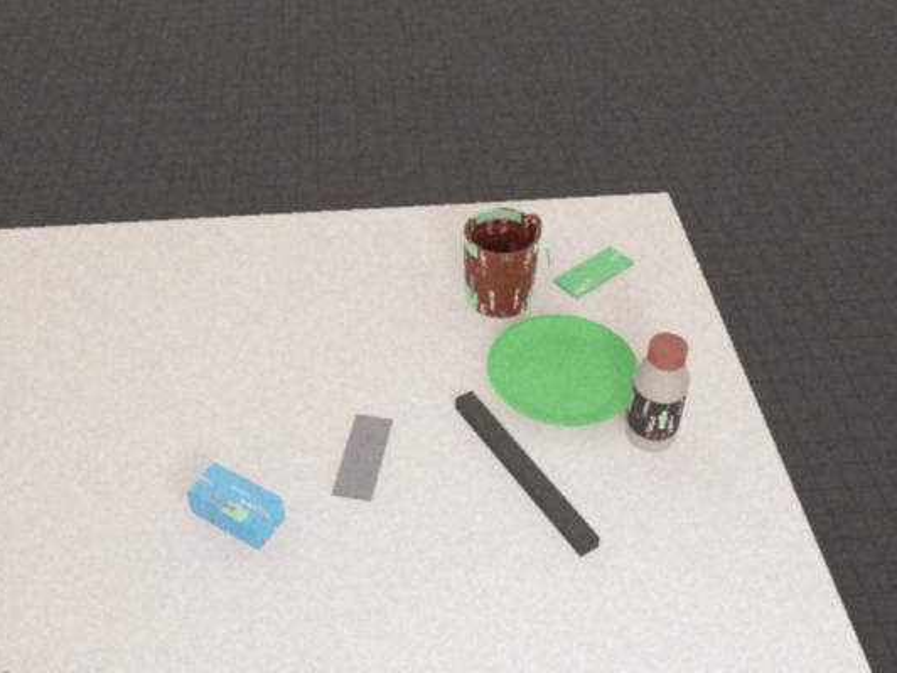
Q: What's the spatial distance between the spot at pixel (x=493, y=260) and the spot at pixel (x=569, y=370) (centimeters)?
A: 11.8 centimeters.
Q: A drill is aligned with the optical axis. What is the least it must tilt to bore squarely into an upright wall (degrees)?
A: 45°.
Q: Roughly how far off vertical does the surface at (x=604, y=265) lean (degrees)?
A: 89°.
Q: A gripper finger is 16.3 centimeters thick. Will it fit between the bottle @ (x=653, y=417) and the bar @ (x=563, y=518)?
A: No.
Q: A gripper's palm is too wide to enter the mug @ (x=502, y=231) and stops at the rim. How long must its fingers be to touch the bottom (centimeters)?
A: 7.7 centimeters.
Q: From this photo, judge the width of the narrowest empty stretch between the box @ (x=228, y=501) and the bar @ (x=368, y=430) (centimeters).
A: 4.1 centimeters.
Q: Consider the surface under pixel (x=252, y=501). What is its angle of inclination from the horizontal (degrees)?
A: 0°.
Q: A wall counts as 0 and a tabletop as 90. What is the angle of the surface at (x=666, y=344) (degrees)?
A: 90°.
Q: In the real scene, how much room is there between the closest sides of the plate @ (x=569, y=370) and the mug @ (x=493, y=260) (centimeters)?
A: 1.6 centimeters.
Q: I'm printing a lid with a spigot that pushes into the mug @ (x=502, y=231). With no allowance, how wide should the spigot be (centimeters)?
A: 6.3 centimeters.
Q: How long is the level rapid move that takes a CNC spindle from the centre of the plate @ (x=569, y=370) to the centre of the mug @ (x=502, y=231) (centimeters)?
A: 11.6 centimeters.
